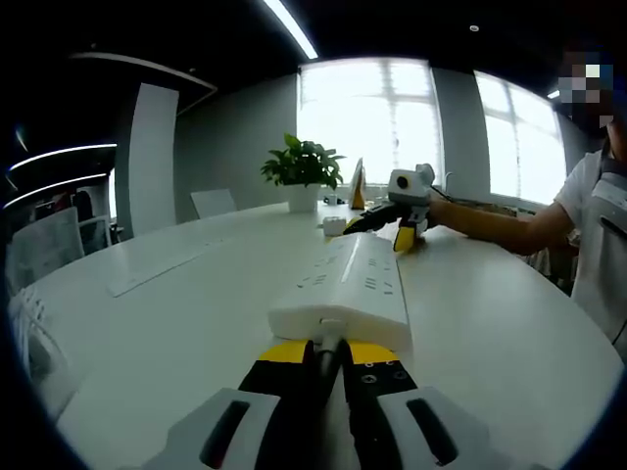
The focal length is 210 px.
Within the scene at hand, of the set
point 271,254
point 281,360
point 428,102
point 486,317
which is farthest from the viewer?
point 428,102

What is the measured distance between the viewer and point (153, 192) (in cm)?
197.3

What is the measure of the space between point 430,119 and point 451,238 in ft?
8.088

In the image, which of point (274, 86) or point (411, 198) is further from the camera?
point (274, 86)

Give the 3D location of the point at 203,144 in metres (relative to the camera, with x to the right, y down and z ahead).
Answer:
(-1.847, -1.551, 2.595)

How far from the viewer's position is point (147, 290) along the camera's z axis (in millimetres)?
182

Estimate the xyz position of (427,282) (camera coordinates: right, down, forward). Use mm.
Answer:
(118, 43, 205)

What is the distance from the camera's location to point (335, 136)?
2.330m

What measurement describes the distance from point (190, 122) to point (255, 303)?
3.824 meters

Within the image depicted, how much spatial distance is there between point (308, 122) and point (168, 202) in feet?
7.145

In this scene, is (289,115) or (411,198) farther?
(289,115)

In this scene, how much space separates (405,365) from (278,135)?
9.013ft

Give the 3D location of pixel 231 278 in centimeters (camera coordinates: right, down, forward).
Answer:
(-10.6, 4.1, 22.7)

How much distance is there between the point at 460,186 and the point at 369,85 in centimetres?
171.5

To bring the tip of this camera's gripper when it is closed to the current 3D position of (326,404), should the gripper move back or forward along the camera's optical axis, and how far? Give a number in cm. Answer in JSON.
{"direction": "back", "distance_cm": 5.0}

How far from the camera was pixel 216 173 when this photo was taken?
266.9 cm

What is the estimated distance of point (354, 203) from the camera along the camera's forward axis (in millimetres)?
1025

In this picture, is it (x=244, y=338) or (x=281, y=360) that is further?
(x=244, y=338)

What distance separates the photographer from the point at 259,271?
0.248 meters

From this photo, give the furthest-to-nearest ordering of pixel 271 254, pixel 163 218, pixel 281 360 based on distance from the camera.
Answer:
pixel 163 218
pixel 271 254
pixel 281 360

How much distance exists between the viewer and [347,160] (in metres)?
2.382

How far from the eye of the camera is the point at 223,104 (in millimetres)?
2362

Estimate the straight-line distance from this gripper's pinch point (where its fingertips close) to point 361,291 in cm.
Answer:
3.4

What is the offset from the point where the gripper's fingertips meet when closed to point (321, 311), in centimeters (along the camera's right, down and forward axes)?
(0.3, -1.4, -1.7)

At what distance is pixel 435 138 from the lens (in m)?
2.054

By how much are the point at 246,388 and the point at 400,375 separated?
0.199ft

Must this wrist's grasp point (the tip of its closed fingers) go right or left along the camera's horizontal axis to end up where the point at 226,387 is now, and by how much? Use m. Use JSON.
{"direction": "left", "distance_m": 0.049}
